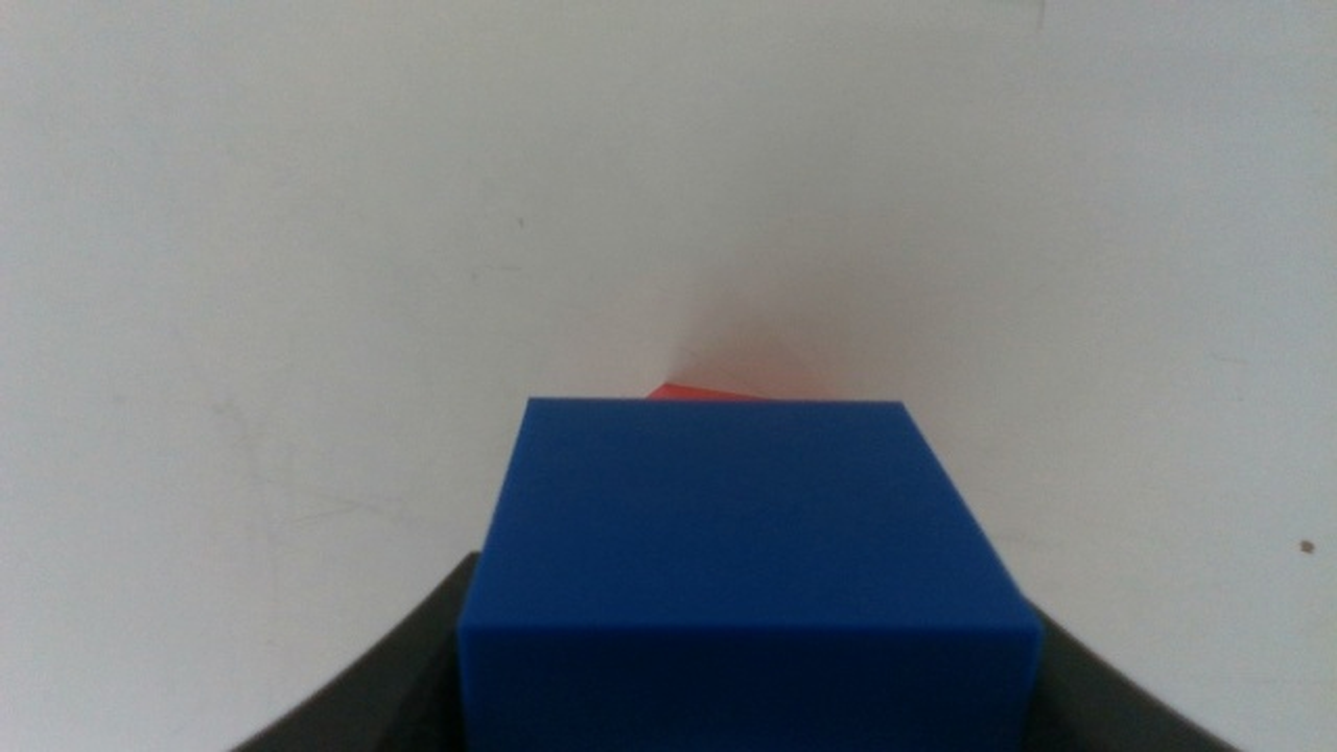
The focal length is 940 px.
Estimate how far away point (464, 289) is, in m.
0.240
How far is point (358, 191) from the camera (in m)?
0.238
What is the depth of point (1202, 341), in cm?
23.7
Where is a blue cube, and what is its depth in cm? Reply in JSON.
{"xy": [744, 554], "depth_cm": 11.3}
